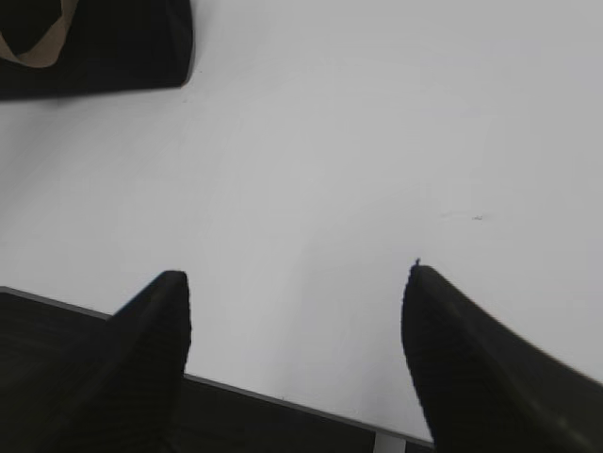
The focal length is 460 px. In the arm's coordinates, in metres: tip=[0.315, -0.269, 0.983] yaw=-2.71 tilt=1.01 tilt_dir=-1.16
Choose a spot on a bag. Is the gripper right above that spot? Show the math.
Bag: pixel (103, 43)
Spot straight below the gripper: (286, 431)
Gap right in the image ~ -0.161 m
Gap up in the image ~ 0.306 m
Image right, in the arm's axes = (cos(yaw), sin(yaw)) = (cos(-2.71), sin(-2.71)) = (-0.908, -0.418)
Image up, in the arm's axes = (-sin(yaw), cos(yaw)) = (0.418, -0.908)
Move = gap right * image right + gap up * image up = -0.161 * (-0.908, -0.418) + 0.306 * (0.418, -0.908) = (0.274, -0.211) m
New position = tip + move = (0.315, -0.269) + (0.274, -0.211) = (0.589, -0.480) m
Length of the move = sqrt(0.274**2 + (-0.211)**2) = 0.346 m
Lined up (within 0.02 m)? 0.346 >= 0.02, so no
